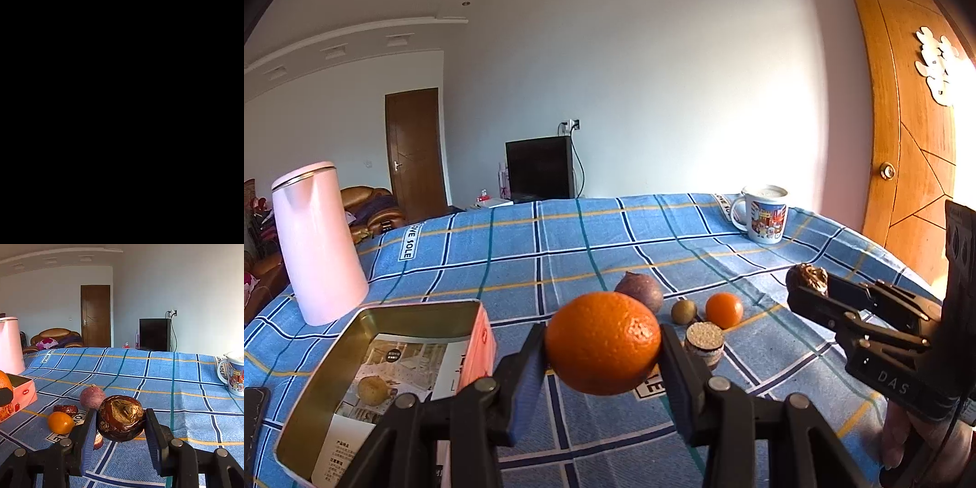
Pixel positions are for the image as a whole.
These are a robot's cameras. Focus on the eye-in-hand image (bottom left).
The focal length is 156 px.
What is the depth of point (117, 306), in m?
3.858
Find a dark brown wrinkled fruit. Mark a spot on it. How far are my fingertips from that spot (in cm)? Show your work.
Where the fingertips would meet: pixel (120, 415), depth ~ 12.9 cm
Dark brown wrinkled fruit: pixel (121, 418), depth ~ 10.6 cm
Ahead = object depth - fingertip depth = 10.6 - 12.9 = -2.3 cm
Right of the fingertips ~ 0.0 cm
Down from the fingertips ~ -0.4 cm
Distance = sqrt(ahead**2 + right**2 + down**2) = sqrt((-2.3)**2 + 0.0**2 + (-0.4)**2) = 2.3 cm
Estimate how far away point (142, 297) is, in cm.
241.1
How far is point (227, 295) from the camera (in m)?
0.909
